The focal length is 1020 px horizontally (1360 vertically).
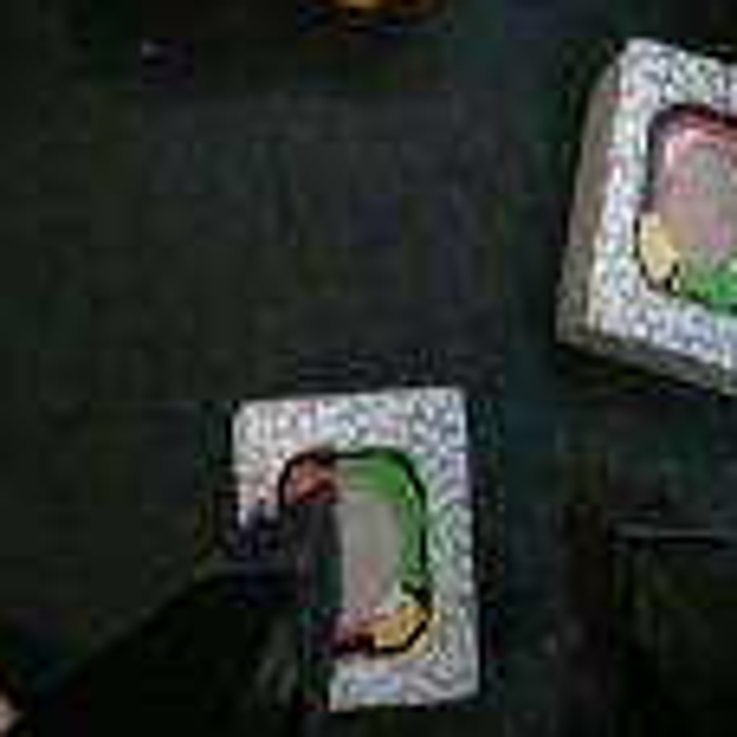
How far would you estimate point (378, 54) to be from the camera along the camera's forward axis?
19.3cm

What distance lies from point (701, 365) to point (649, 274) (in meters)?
0.02

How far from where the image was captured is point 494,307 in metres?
0.19

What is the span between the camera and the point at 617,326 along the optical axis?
0.573 ft

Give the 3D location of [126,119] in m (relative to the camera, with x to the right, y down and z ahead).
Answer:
(-0.044, -0.034, 0.189)

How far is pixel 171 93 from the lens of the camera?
0.19 m

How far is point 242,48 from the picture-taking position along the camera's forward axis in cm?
19.1

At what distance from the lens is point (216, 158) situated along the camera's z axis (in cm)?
19.0

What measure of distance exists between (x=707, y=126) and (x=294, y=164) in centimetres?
7.5

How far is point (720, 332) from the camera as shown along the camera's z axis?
176mm

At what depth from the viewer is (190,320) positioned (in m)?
0.19

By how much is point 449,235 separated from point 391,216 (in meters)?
0.01

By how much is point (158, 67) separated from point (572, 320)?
0.08m

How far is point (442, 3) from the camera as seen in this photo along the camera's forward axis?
0.640 feet

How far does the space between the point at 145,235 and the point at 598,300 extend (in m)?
0.08

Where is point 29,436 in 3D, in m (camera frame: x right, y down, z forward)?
(-0.061, 0.009, 0.185)

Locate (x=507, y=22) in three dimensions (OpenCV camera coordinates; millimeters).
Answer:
(27, -50, 196)
